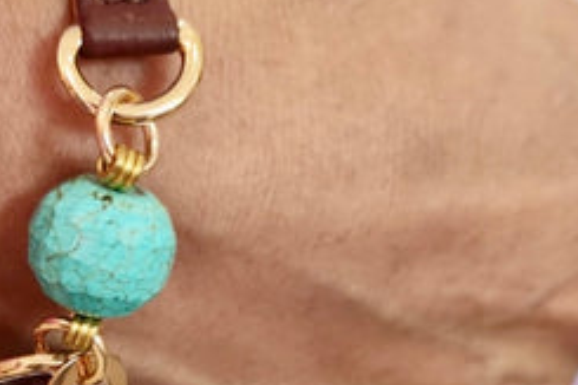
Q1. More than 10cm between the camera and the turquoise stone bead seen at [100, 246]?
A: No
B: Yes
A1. B

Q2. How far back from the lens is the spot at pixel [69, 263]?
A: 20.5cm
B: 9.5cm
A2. A

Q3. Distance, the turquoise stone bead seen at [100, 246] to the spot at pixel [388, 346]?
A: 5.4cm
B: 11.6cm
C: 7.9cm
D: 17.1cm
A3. A

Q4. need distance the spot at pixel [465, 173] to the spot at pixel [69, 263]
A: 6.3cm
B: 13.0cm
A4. A

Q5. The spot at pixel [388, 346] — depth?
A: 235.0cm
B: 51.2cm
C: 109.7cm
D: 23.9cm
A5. D

